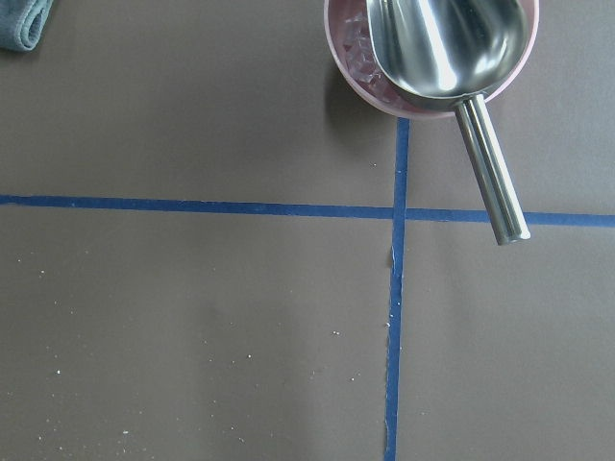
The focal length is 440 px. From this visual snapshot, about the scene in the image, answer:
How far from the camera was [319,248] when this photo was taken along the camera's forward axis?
38.2 centimetres

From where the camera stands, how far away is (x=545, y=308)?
14.62 inches

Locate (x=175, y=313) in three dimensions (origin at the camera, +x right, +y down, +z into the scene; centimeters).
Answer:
(-11.7, 7.4, 38.9)

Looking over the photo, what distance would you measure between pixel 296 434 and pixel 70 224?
10.67 inches

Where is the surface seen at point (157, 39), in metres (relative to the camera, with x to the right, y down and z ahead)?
(-0.134, -0.168, 0.393)

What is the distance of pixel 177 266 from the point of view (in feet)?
1.277

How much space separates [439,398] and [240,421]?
0.561 feet

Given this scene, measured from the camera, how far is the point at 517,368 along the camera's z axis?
0.372 metres

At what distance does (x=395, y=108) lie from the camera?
1.034ft

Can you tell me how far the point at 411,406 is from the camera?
376 mm

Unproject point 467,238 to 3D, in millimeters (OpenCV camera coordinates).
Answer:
(134, 8, 376)

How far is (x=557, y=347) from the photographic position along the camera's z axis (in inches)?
14.58

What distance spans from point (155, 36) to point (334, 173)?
0.660 ft

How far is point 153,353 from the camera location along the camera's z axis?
38.9cm

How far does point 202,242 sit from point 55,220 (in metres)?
0.135

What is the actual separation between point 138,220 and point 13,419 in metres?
0.212

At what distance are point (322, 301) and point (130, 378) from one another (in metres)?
0.183

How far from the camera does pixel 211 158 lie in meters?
0.389
